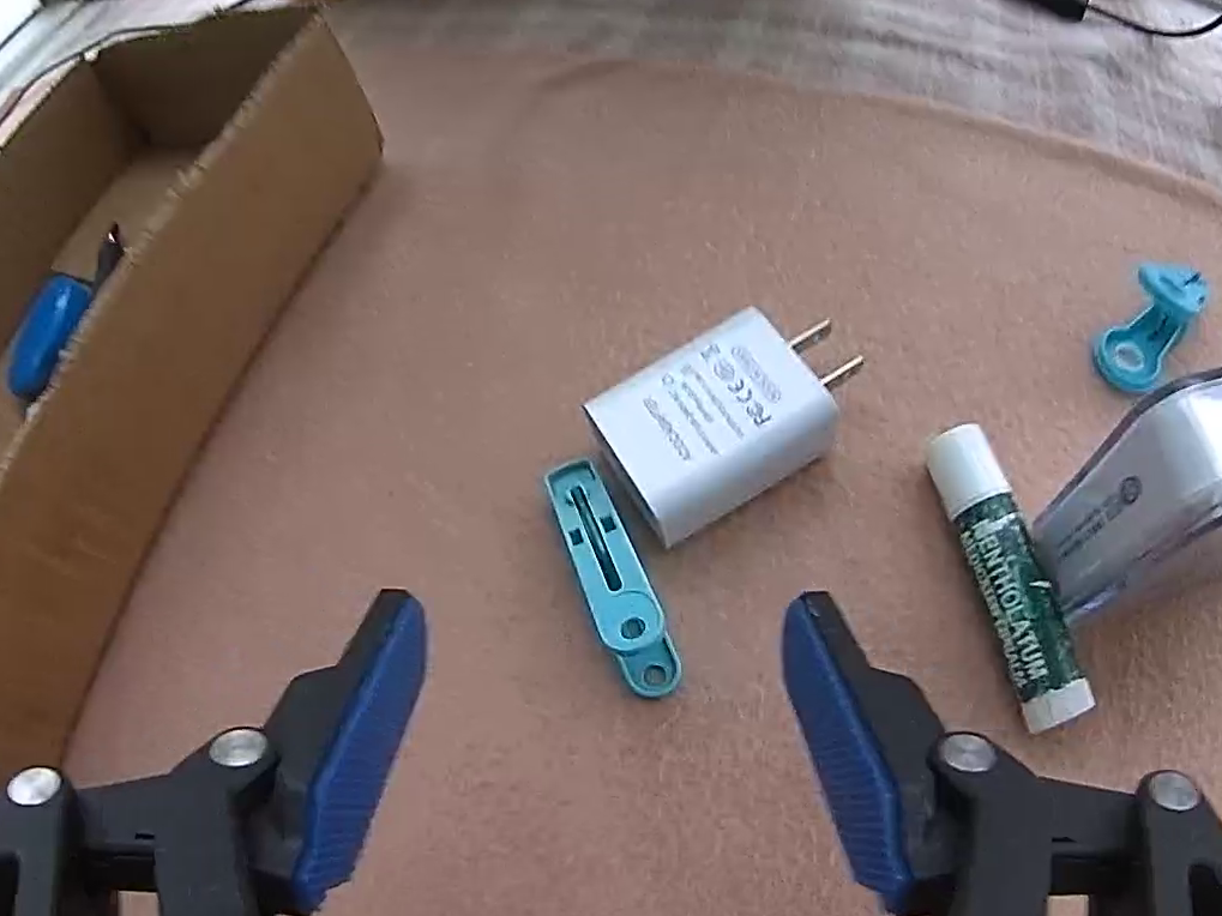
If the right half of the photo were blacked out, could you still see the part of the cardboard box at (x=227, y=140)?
Yes

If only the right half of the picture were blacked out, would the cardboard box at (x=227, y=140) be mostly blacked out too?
No

